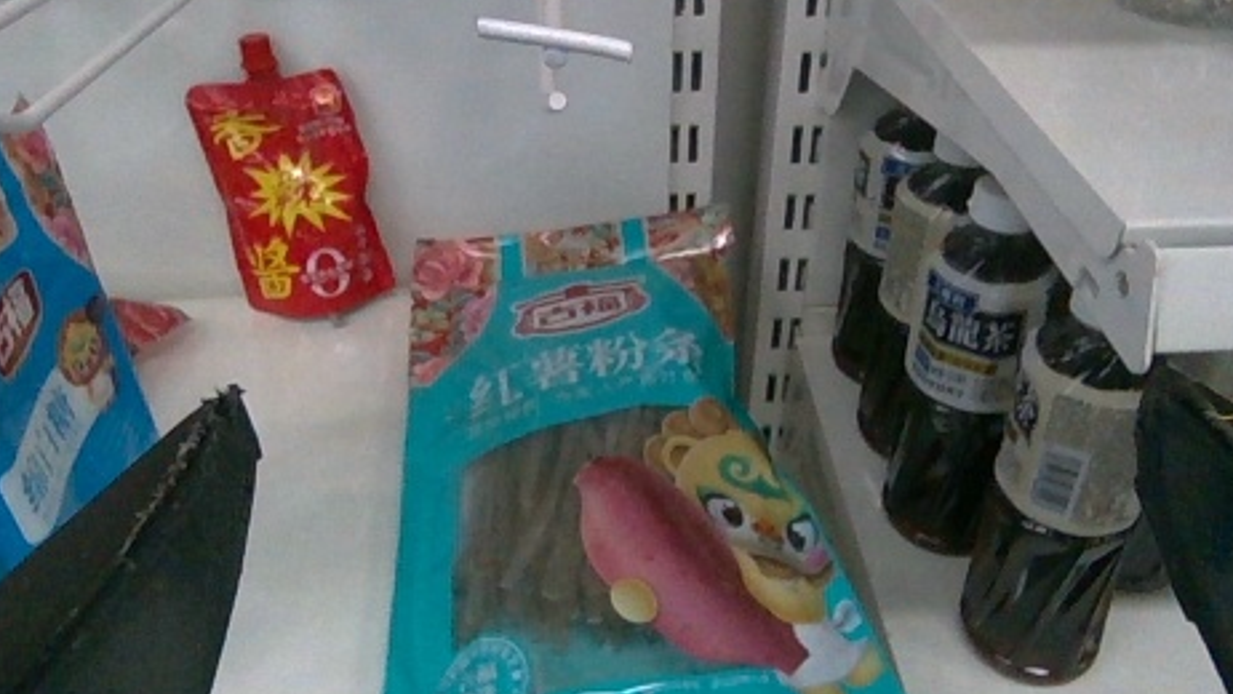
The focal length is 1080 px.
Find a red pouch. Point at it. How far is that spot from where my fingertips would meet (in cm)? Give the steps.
Where the fingertips would meet: at (683, 441), depth ≈ 10.0 cm
Red pouch: at (281, 140), depth ≈ 62.7 cm
Ahead = object depth − fingertip depth = 62.7 − 10.0 = 52.7 cm
Right of the fingertips ≈ -18.8 cm
Down from the fingertips ≈ -5.7 cm
Distance = √(ahead² + right² + down²) = √(52.7² + (-18.8)² + (-5.7)²) = 56.2 cm
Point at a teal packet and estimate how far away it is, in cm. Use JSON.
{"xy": [631, 628], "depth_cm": 41.4}
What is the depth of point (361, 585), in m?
0.49
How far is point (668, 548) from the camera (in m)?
0.45
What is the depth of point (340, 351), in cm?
64.1
